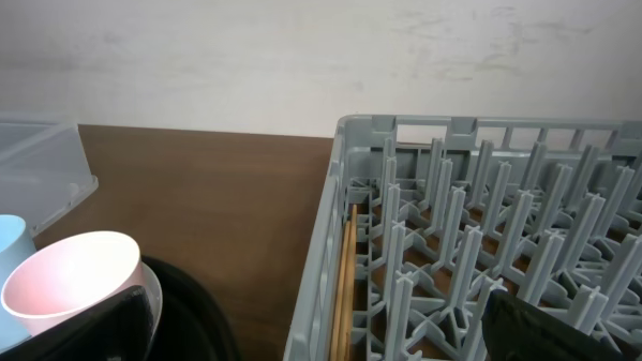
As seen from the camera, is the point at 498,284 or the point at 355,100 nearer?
the point at 498,284

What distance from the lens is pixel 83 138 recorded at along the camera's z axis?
26.11 inches

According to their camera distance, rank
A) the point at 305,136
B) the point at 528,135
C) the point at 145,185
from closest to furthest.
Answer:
1. the point at 528,135
2. the point at 145,185
3. the point at 305,136

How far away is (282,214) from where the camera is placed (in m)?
0.433

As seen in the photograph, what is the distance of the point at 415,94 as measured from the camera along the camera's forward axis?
569mm

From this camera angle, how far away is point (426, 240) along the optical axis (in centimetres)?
37.1

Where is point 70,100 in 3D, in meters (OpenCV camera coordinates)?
(-0.521, -0.167, 0.705)

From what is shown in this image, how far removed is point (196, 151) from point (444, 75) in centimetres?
42.7

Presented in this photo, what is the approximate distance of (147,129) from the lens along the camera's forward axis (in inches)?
27.62

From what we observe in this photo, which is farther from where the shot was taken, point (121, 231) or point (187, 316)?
point (121, 231)

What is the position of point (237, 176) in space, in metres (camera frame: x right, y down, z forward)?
(-0.126, -0.007, 0.521)

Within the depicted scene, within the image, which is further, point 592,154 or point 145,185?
point 145,185

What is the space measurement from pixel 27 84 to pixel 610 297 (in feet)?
3.223

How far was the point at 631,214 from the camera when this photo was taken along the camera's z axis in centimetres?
39.3

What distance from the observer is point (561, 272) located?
1.025 ft

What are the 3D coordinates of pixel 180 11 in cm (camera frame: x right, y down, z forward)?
(-23.7, -28.6, 57.6)

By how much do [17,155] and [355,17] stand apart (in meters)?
0.470

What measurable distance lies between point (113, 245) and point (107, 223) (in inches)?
8.35

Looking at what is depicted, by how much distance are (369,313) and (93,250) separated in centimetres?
21.1

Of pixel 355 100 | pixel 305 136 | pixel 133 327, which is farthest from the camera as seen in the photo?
pixel 305 136

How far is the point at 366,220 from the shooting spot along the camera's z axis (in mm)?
397

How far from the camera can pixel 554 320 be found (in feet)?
0.242

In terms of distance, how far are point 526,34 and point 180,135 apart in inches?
23.68
